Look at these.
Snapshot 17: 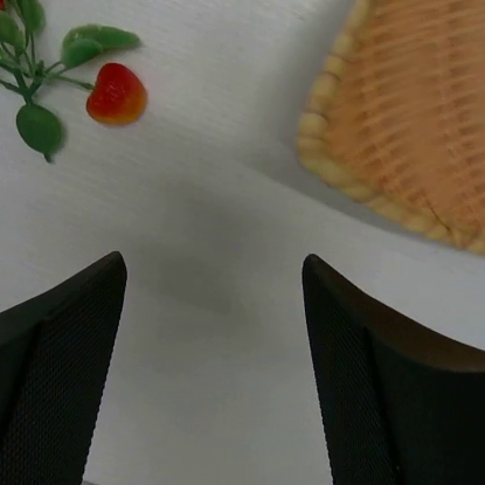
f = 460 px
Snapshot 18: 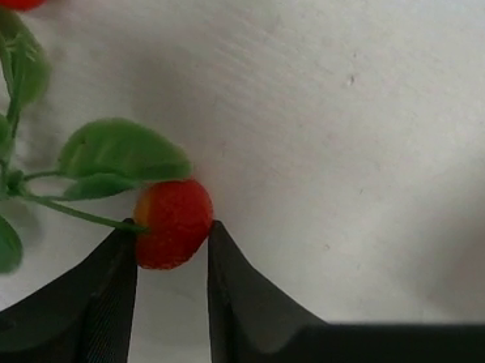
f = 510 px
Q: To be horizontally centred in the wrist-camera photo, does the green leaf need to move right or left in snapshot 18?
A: right
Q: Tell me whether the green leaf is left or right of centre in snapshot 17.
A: left
